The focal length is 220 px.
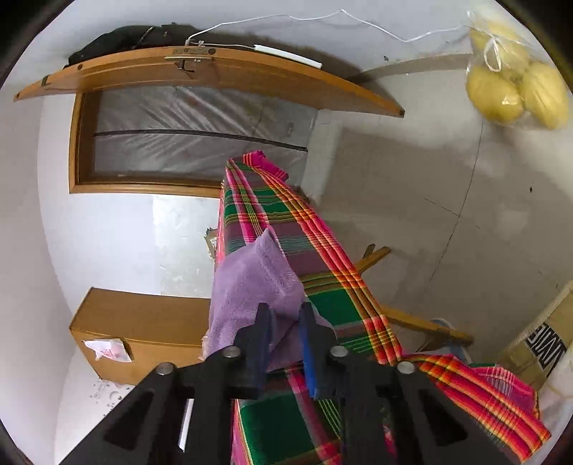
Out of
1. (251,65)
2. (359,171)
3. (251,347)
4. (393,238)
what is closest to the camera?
(251,347)

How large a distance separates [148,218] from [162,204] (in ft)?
0.581

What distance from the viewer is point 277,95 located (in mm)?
1341

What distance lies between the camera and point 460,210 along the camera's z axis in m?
0.551

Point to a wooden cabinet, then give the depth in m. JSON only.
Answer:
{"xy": [143, 322], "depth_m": 1.516}

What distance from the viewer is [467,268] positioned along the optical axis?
527 mm

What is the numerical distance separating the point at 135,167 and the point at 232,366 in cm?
211.0

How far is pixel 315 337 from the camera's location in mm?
86

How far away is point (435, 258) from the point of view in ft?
2.169

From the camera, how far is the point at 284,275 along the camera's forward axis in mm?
157

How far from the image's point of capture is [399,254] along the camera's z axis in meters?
0.841

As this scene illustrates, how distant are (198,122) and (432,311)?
1.991 meters

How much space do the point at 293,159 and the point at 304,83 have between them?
109.5 centimetres

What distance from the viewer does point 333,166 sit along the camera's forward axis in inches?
54.98

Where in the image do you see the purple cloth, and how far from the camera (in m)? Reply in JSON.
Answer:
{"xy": [251, 283], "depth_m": 0.158}

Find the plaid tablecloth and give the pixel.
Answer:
[322, 297]

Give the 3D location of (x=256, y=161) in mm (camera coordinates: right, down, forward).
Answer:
(-85, -282, 656)

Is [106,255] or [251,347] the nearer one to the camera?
[251,347]

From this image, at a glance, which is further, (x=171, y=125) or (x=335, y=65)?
(x=171, y=125)

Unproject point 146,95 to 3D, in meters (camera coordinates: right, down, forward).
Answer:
(-1.167, -1.318, 1.248)
